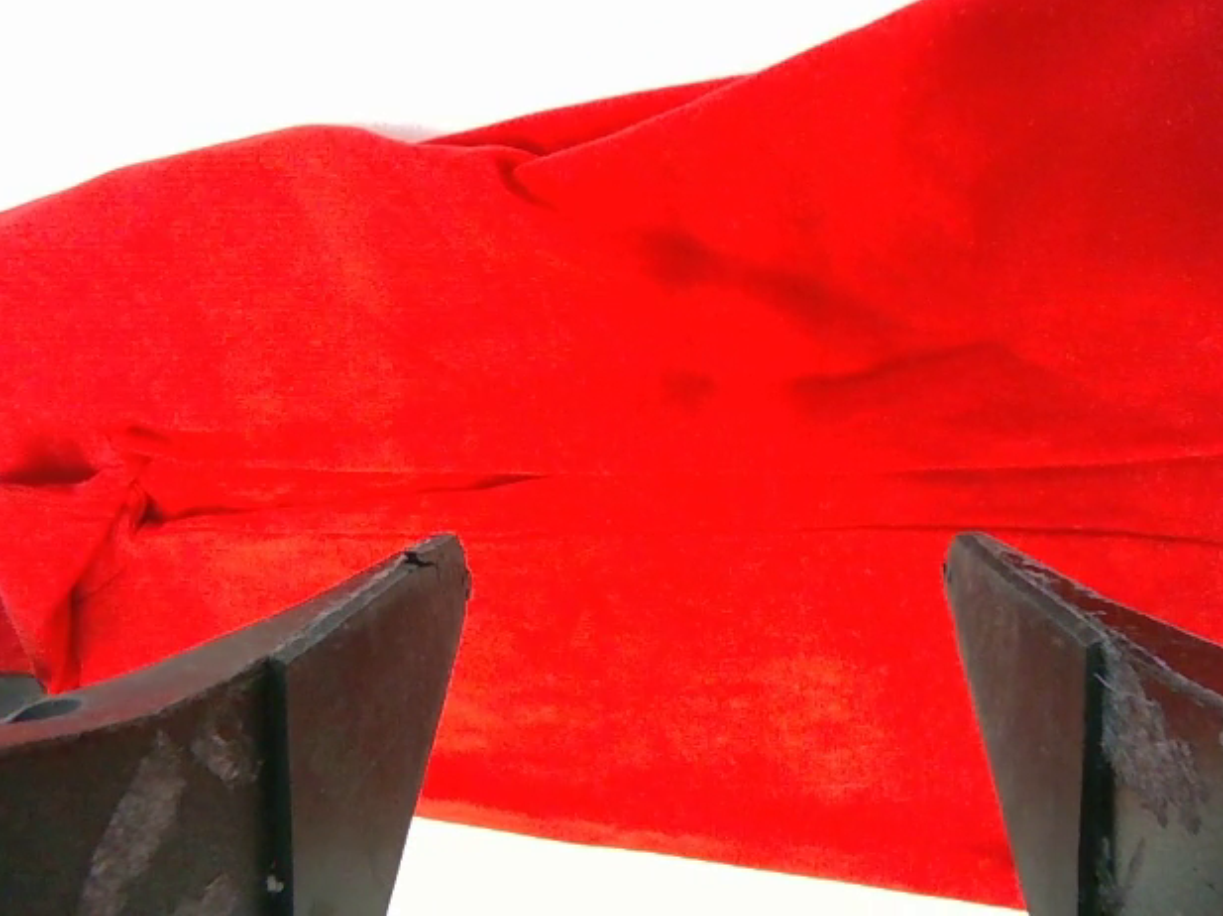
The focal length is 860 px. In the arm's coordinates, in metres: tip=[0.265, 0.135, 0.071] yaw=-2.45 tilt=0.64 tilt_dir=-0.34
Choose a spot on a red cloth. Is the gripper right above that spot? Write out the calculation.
Red cloth: at (710, 336)
Where the gripper would land: (810, 435)
Error right in the image: about -0.025 m
Error up in the image: about 0.023 m
Image right, in the arm's axes = (cos(yaw), sin(yaw)) = (cos(-2.45), sin(-2.45)) = (-0.770, -0.638)
Image up, in the arm's axes = (-sin(yaw), cos(yaw)) = (0.638, -0.770)
Move = error right * image right + error up * image up = -0.025 * (-0.770, -0.638) + 0.023 * (0.638, -0.770) = (0.034, -0.002) m
Target = tip + move = (0.265, 0.135) + (0.034, -0.002) = (0.299, 0.133) m
Distance to move = sqrt(0.034^2 + (-0.002)^2) = 0.034 m
Lined up (within 0.02 m)? 0.034 >= 0.02, so no
